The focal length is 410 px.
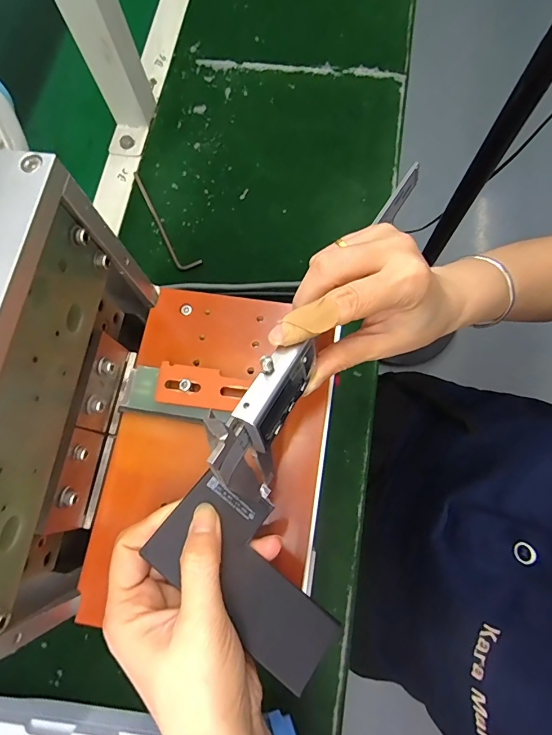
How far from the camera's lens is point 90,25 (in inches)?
15.25

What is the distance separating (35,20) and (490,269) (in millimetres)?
616

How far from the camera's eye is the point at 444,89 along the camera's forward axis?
622 millimetres

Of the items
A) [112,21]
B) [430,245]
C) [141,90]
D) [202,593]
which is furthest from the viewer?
[430,245]

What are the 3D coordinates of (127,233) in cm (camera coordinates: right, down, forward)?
(-16.7, -15.1, 45.9)

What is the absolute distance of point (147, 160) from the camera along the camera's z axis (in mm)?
483

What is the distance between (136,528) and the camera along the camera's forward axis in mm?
220

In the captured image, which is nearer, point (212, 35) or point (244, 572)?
point (244, 572)

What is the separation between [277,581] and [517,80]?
0.68 metres

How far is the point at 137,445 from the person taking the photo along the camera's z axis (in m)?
0.28

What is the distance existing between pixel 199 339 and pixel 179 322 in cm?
2.0

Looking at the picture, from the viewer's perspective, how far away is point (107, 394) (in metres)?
0.28

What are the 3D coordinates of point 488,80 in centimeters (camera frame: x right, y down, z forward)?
(30.0, -40.5, 57.6)

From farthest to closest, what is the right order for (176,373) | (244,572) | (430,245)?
1. (430,245)
2. (176,373)
3. (244,572)

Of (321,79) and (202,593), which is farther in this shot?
(321,79)

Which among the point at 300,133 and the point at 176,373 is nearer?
the point at 176,373

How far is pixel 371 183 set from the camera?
17.87 inches

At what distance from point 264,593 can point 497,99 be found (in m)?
0.71

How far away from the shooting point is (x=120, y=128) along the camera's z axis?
49.1cm

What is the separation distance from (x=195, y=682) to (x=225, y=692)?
0.045ft

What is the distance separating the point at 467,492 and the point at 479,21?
580 mm

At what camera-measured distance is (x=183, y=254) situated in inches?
17.54

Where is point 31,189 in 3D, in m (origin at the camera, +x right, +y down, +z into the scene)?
(-0.108, -0.078, 0.180)
